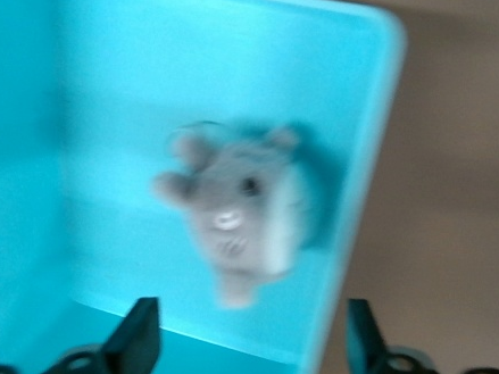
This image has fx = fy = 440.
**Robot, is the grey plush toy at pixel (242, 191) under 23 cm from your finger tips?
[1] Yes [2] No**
[1]

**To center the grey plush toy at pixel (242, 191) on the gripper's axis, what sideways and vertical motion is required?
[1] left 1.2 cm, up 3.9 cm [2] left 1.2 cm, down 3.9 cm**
[1]

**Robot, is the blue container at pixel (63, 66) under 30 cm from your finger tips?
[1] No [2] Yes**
[2]

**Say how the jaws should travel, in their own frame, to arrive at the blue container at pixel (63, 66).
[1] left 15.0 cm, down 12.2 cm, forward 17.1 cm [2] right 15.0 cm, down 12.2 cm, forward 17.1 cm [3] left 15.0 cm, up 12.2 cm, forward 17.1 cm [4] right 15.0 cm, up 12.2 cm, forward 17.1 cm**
[3]

